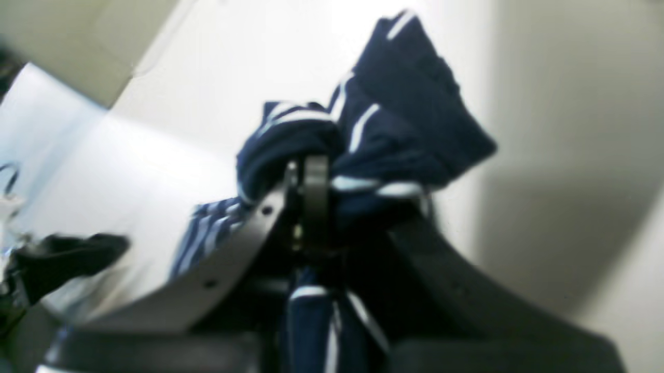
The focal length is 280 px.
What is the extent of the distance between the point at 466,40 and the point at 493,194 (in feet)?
0.60

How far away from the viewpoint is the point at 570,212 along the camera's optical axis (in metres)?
0.21

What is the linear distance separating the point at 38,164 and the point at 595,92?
3.021 feet

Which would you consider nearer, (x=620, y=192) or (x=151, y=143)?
(x=620, y=192)

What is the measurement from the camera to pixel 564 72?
25.6 centimetres

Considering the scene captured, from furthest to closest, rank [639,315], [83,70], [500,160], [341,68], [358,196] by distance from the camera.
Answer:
[83,70] > [341,68] > [500,160] > [639,315] > [358,196]

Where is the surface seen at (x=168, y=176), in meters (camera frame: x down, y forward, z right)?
(-0.015, 0.408, -0.236)

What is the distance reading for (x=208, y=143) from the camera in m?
0.40

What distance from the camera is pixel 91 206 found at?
0.46m

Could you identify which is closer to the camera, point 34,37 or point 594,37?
point 594,37

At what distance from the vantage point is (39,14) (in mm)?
486

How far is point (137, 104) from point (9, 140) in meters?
0.51

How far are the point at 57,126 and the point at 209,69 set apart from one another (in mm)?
447

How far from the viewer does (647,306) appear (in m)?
0.17

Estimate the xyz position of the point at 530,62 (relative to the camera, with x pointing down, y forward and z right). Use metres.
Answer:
(-0.121, 0.272, 0.191)

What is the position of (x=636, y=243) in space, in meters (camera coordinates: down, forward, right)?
(0.038, 0.189, 0.206)

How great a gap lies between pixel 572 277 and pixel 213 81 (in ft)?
1.68

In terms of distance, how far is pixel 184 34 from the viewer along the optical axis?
582 millimetres

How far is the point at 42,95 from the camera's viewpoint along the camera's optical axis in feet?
2.51

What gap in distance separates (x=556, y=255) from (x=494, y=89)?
160mm

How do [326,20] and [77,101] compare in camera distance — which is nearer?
[326,20]

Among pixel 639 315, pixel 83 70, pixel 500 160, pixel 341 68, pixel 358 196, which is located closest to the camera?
pixel 358 196

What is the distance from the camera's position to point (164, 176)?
0.41 metres
